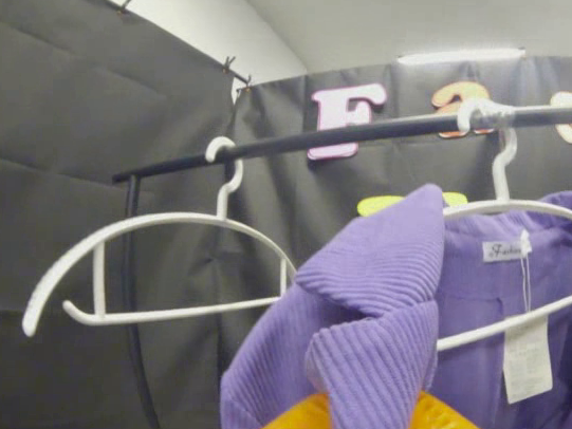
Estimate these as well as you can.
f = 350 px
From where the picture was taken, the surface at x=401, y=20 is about 2.20 meters away.
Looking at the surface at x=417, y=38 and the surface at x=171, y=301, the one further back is the surface at x=417, y=38.
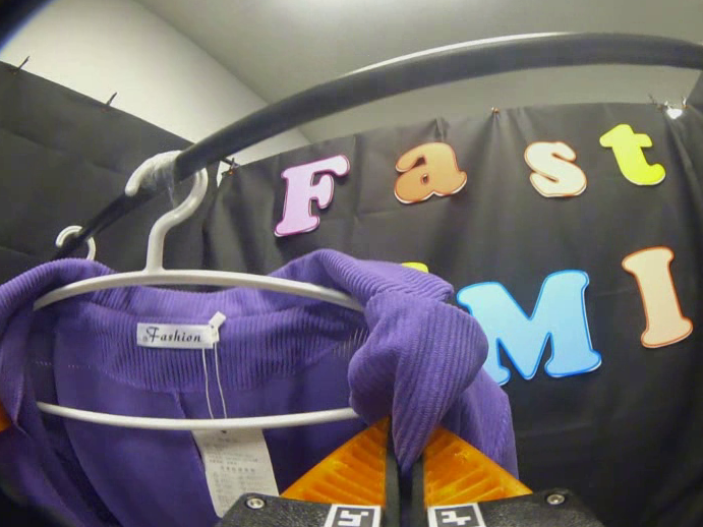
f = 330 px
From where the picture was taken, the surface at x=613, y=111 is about 0.78 meters away.
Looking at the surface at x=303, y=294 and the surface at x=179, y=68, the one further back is the surface at x=179, y=68.
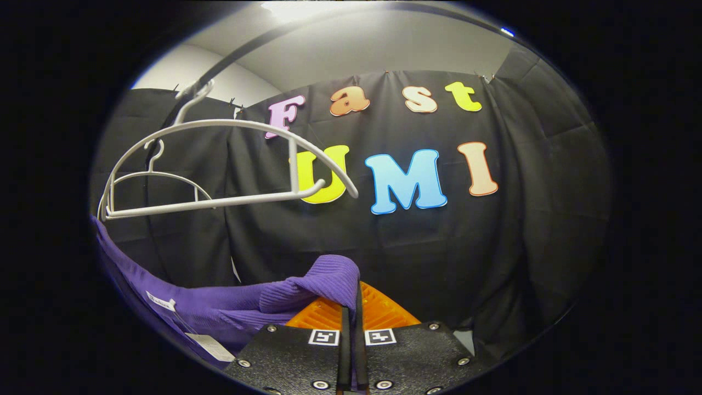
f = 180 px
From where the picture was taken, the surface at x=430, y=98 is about 0.76 meters away.
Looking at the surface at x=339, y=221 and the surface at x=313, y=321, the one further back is the surface at x=339, y=221.
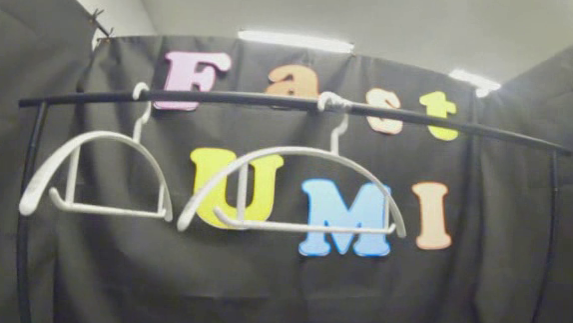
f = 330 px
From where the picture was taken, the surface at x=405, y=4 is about 2.31 meters away.
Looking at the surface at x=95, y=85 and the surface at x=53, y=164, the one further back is the surface at x=95, y=85.
